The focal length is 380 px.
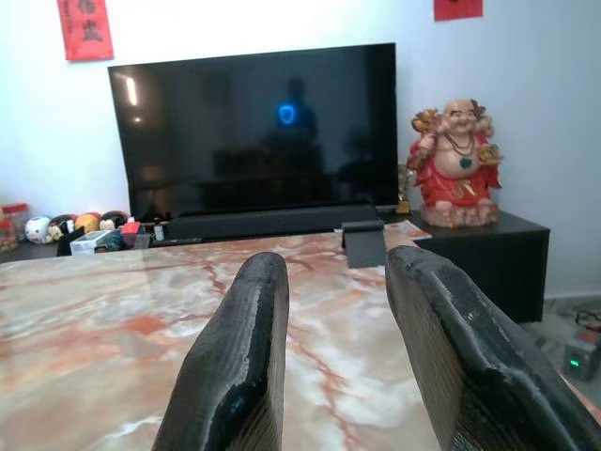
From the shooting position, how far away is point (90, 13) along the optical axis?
142.8cm

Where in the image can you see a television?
[253,132]

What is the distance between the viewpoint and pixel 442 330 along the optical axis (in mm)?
65

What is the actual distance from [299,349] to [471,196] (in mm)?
1116

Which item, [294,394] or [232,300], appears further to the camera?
[294,394]

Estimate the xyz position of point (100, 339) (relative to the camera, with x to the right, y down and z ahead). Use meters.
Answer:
(-0.230, 0.135, 0.442)

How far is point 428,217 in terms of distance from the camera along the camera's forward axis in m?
1.34

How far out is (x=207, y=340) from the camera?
0.215ft

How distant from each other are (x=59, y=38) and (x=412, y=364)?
180.0cm

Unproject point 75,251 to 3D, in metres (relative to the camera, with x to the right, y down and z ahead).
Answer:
(-0.744, 0.092, 1.265)

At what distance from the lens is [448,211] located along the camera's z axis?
128.7cm

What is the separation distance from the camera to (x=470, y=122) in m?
1.27

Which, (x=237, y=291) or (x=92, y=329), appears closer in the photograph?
(x=237, y=291)

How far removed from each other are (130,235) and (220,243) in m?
0.69

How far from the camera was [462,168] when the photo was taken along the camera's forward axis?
50.55 inches

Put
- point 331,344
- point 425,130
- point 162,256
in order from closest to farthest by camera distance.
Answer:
point 331,344 → point 162,256 → point 425,130

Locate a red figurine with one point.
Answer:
[459, 165]

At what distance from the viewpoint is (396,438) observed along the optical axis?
0.861 feet

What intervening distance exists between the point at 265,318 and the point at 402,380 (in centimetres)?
29.5
